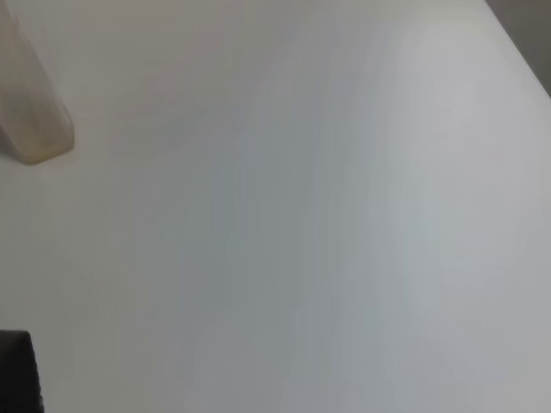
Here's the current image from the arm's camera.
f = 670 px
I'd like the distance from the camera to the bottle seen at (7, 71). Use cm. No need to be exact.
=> Estimated at 44 centimetres.
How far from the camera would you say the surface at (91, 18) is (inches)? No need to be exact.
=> Somewhere near 24 inches.
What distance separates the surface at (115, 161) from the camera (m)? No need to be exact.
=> It's roughly 0.48 metres from the lens.
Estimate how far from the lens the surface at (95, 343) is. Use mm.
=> Looks like 385 millimetres.
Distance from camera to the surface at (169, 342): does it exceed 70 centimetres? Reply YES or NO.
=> NO.
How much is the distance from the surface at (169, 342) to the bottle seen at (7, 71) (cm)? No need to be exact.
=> The distance is about 21 centimetres.
